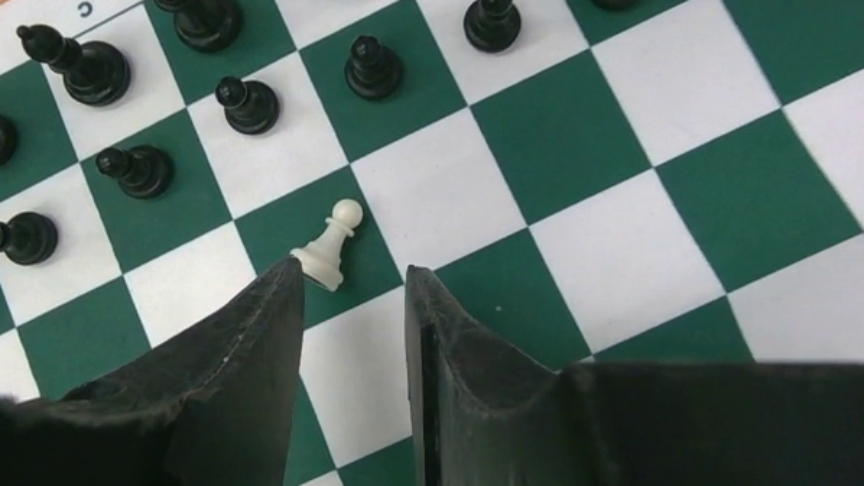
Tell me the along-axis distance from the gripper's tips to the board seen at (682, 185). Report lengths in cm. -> 2.7
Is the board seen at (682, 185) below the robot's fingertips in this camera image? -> no
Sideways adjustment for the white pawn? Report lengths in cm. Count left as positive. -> +1.0
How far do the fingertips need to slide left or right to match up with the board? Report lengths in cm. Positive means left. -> -8.7
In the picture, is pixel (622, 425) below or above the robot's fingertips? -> below
